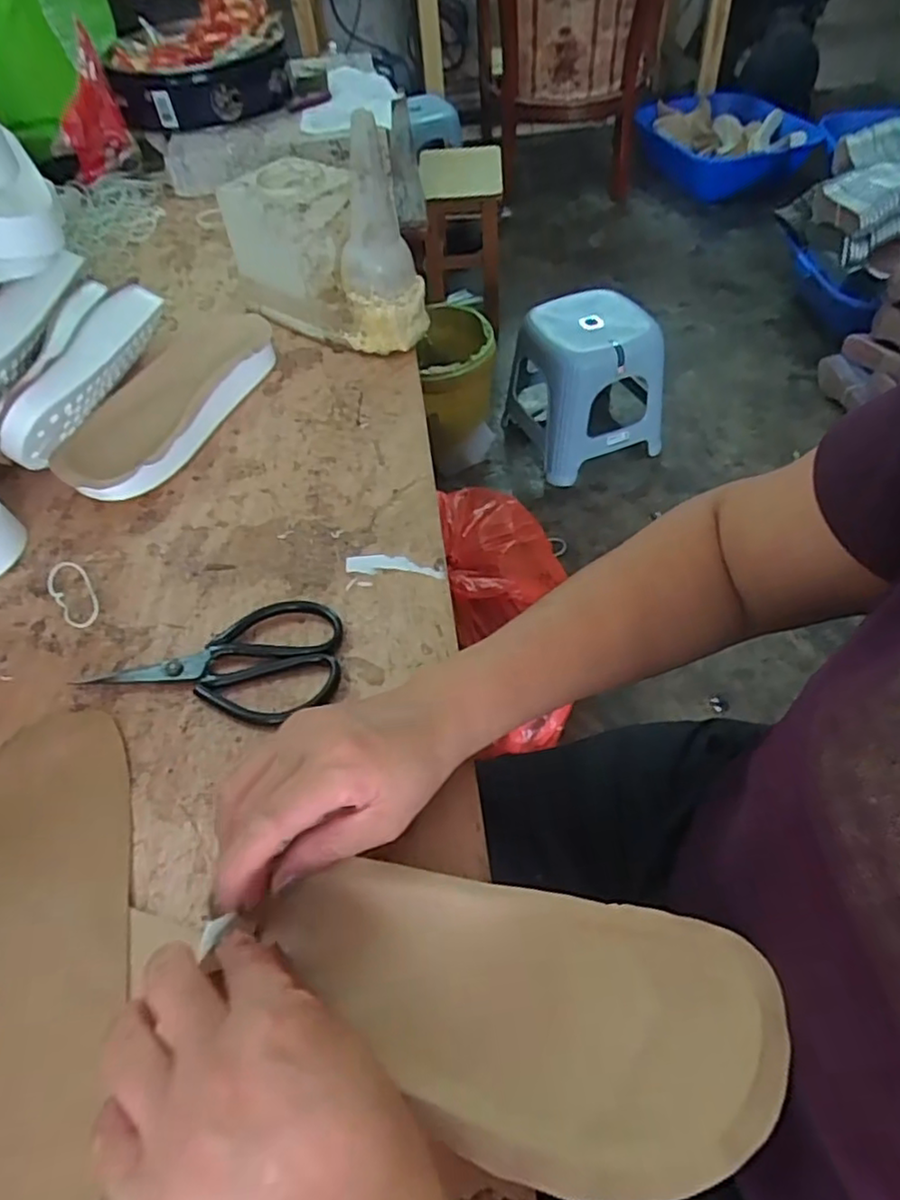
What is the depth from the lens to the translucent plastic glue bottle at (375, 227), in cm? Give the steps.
Edge pixels: (367, 110), (387, 355)
Physical span across the line of sight: about 22.6 cm
Apparent span = sqrt((387 - 367)^2 + (355 - 110)^2) = 246 px
Focal length: about 660 px
Distance = focal length * physical span / apparent span = 660 * 22.6 / 246 = 60.6 cm
